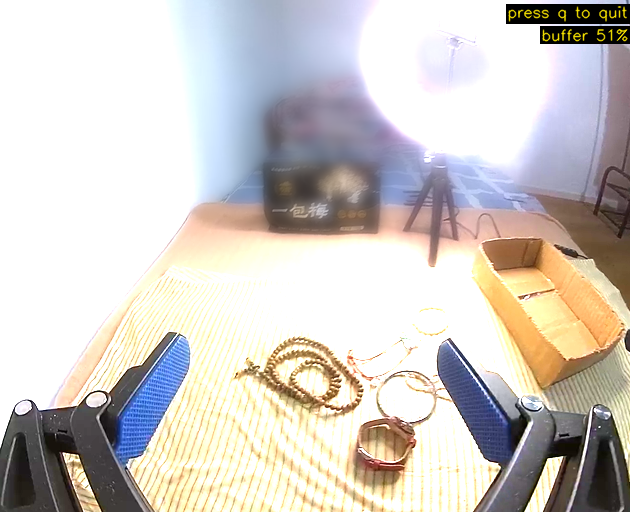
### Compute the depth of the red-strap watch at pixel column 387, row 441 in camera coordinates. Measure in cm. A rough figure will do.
~26 cm

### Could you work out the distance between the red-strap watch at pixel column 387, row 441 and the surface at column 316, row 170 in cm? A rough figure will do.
~48 cm

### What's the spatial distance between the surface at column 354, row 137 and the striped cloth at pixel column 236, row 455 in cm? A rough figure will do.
~121 cm

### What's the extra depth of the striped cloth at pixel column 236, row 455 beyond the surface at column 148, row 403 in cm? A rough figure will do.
~18 cm

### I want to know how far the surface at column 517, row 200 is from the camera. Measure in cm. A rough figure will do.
~77 cm

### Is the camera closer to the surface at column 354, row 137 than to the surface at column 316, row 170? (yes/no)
no

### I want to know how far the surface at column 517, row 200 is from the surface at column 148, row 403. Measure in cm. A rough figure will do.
~100 cm

